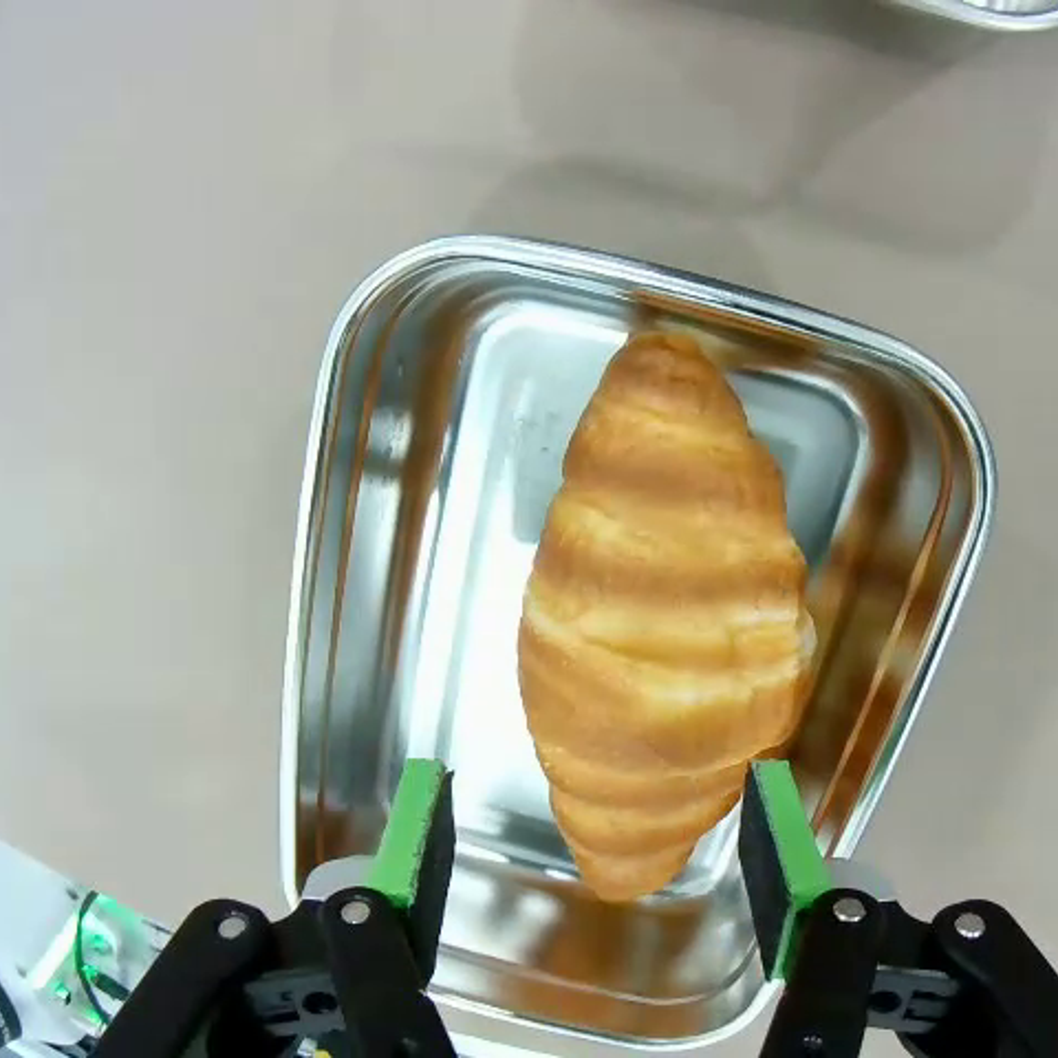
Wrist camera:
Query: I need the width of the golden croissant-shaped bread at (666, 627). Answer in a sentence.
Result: The golden croissant-shaped bread at (666, 627) is roughly 6.2cm across.
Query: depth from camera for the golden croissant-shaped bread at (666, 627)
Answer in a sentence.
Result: The camera depth at the golden croissant-shaped bread at (666, 627) is 16.1cm.
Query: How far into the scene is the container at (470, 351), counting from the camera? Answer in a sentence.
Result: The camera sees the container at (470, 351) at a depth of 18.3cm.
